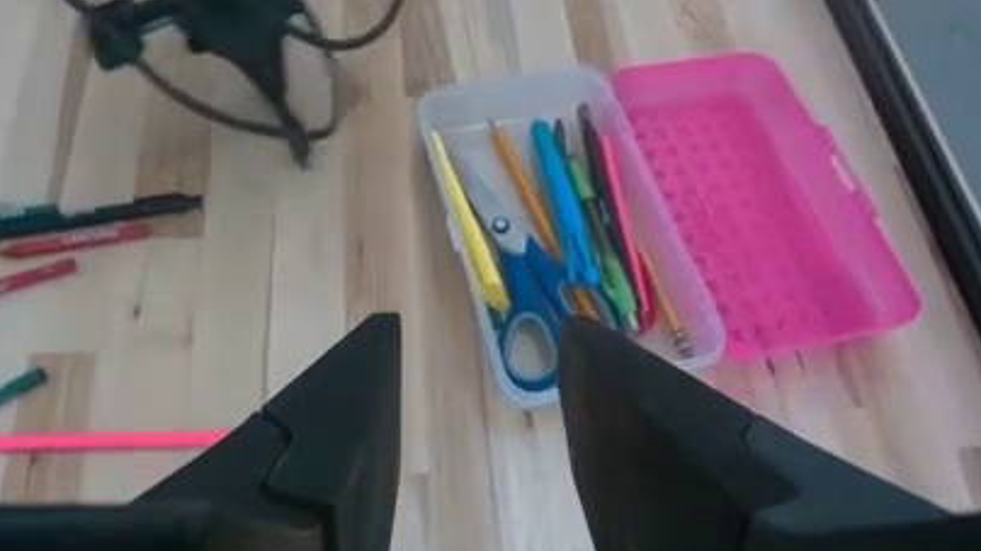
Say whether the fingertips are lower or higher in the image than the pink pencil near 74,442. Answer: Higher
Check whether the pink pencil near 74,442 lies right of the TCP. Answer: No
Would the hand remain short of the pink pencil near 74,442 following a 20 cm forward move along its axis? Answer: Yes
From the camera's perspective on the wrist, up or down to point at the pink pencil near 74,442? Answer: down
